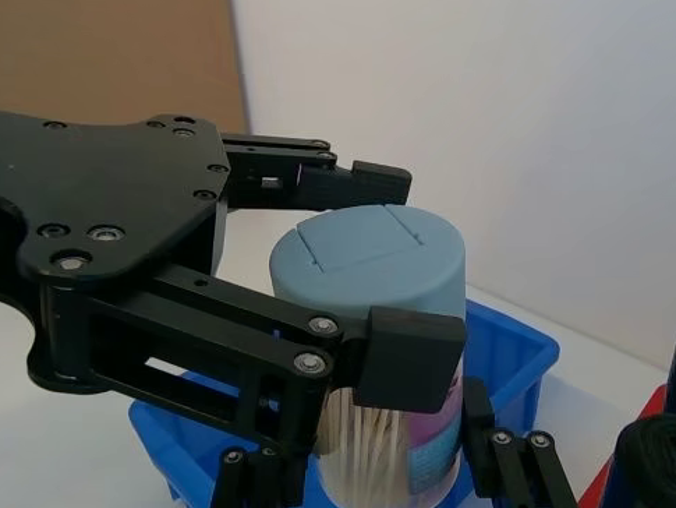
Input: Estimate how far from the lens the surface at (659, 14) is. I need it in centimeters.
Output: It's roughly 35.0 centimeters from the lens.
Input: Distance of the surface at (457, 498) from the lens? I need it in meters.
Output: About 0.347 meters.
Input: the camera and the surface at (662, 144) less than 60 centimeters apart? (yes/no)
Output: yes
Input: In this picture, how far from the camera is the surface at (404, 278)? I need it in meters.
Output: I'd say 0.119 meters.
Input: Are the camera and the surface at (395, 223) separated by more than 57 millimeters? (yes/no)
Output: yes
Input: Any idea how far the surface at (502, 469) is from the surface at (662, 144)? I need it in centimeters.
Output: Close to 34.5 centimeters.
